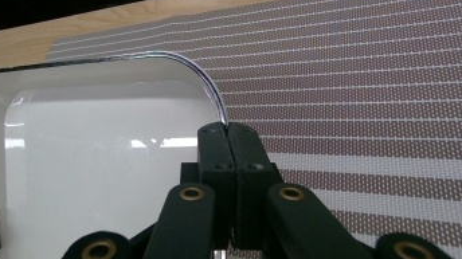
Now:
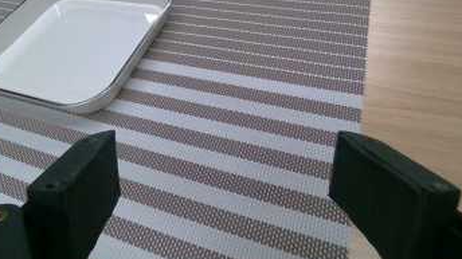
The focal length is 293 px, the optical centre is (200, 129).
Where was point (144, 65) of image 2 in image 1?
hidden
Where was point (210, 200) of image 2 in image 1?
out of view
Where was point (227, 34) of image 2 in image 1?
[343, 95]
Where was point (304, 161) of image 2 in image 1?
out of view
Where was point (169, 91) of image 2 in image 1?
hidden
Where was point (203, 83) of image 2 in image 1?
[342, 179]
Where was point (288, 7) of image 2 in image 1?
[409, 36]
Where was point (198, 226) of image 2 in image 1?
out of view
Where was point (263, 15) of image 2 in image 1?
[380, 56]
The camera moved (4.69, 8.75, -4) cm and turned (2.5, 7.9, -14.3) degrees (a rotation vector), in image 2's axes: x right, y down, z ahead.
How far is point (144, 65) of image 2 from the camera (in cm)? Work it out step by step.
In image 1: hidden, so can't triangulate
Depth by eye ≈ 23.8 cm
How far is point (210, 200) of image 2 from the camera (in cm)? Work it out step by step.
In image 1: out of view, so can't triangulate
Depth by eye ≈ 16.6 cm
